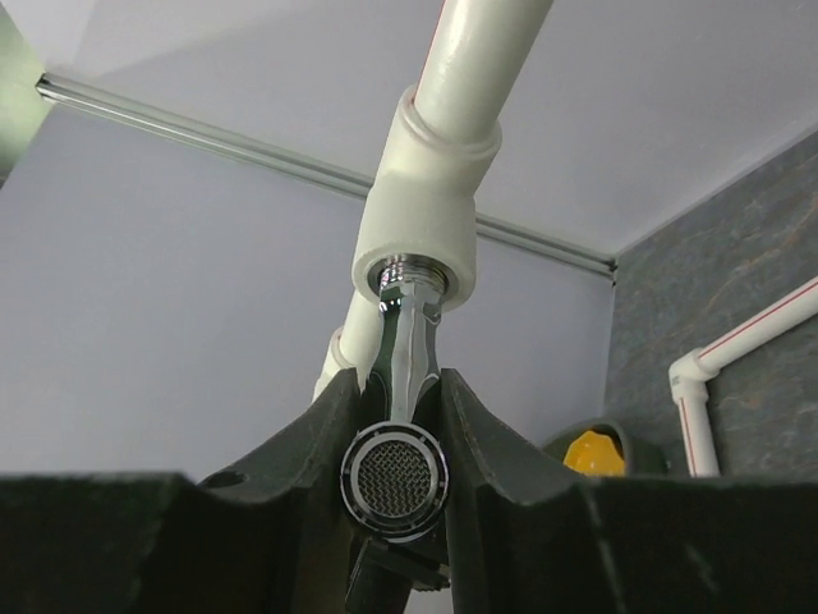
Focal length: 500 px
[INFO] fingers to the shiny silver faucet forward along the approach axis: 2.4 cm
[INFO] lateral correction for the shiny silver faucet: right 0.4 cm
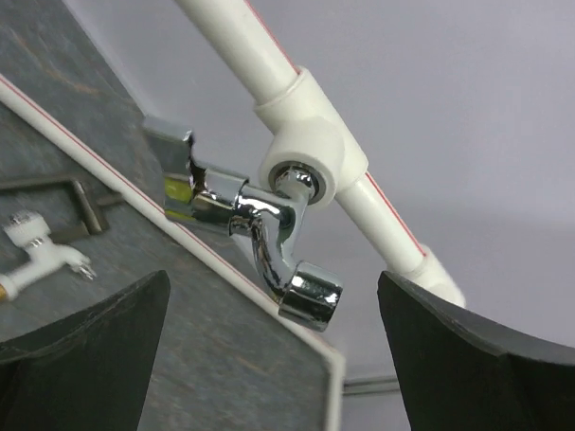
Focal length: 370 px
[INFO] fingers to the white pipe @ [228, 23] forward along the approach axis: 8.7 cm
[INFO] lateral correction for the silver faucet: left 2.3 cm
